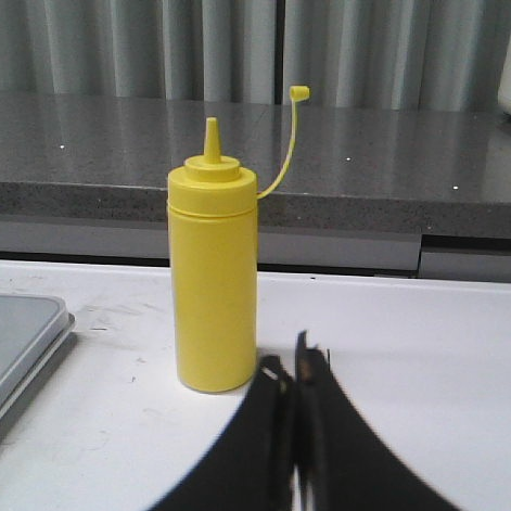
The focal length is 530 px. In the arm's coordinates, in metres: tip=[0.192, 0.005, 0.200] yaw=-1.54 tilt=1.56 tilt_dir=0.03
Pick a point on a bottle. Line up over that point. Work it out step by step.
Bottle: at (213, 282)
Where the gripper would land: below the image
Gap right in the image ≈ -0.056 m
Gap up in the image ≈ 0.237 m
Image right, in the arm's axes = (cos(yaw), sin(yaw)) = (cos(-1.54), sin(-1.54)) = (0.031, -1.000)
Image up, in the arm's axes = (-sin(yaw), cos(yaw)) = (1.000, 0.031)
Move = gap right × image right + gap up × image up = -0.056 × (0.031, -1.000) + 0.237 × (1.000, 0.031) = (0.235, 0.063) m
New position = tip + move = (0.192, 0.005) + (0.235, 0.063) = (0.427, 0.068) m
Length of the move = √(0.235² + 0.063²) = 0.243 m
Lined up already (within 0.02 m)? 0.243 ≥ 0.02, so no
